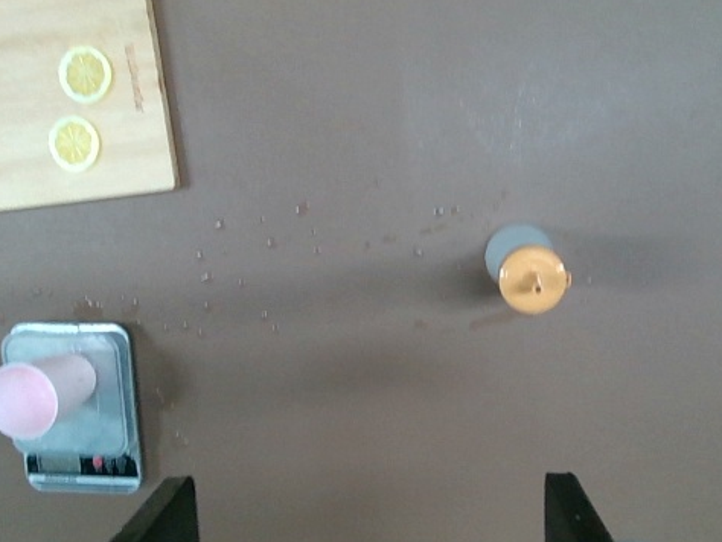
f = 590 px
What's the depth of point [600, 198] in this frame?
58.8cm.

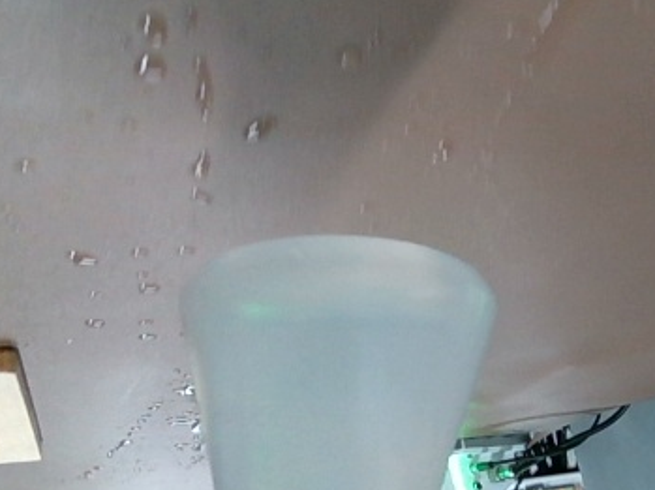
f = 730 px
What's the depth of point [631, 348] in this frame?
69.4cm.

